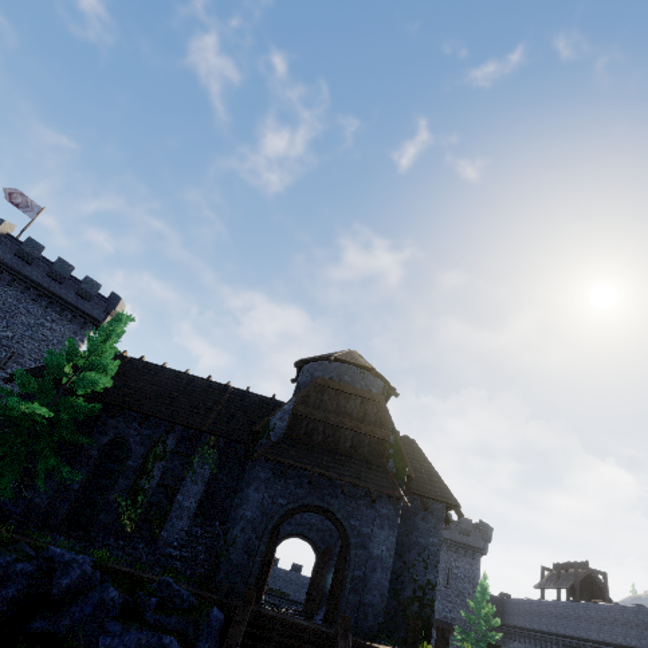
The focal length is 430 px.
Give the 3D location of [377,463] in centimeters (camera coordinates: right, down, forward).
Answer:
(230, 597, 1796)

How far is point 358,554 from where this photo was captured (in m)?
16.2

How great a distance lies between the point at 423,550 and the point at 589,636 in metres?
27.5

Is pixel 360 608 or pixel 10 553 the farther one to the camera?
pixel 360 608

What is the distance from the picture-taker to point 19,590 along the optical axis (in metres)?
11.3

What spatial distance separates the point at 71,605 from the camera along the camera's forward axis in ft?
36.5

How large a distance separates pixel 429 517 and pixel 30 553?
15.5 m

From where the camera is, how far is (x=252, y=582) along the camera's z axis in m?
15.2

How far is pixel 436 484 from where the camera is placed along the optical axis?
20.7 meters

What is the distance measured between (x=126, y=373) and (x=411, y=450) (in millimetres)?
15467

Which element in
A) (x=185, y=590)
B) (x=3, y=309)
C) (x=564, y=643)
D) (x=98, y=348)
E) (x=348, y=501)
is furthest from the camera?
(x=564, y=643)

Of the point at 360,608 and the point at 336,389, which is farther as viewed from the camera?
the point at 336,389

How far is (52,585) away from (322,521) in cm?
1814

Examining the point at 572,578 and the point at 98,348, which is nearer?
the point at 98,348

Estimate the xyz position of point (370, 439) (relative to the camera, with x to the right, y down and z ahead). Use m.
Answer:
(2.09, 5.12, 18.56)

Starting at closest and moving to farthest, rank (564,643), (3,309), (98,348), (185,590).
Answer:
(185,590) < (98,348) < (3,309) < (564,643)

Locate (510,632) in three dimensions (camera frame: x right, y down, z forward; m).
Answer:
(20.36, 33.78, 45.78)

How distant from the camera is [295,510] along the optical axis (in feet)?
55.2

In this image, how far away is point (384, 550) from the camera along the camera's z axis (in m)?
16.3

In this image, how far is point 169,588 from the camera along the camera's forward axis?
1212 cm

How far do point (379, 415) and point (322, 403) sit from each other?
259cm

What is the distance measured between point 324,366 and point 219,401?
5882mm

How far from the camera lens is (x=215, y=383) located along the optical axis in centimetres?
2386
